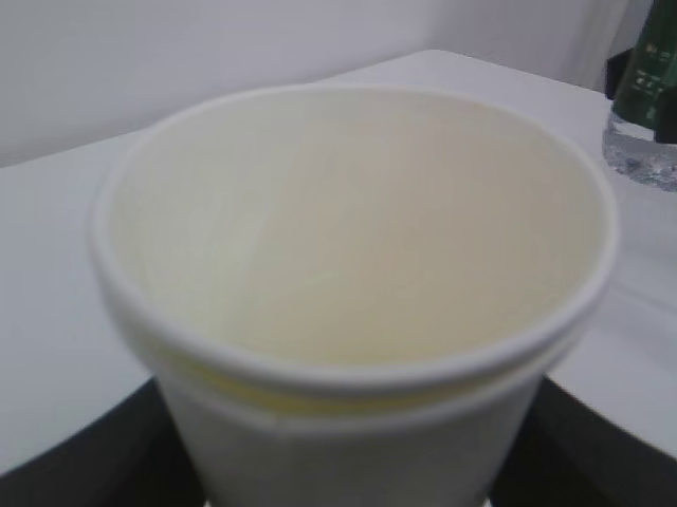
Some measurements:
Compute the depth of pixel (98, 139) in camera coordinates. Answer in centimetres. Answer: 43 centimetres.
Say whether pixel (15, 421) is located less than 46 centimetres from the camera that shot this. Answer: Yes.
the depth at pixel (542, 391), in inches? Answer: 3 inches.
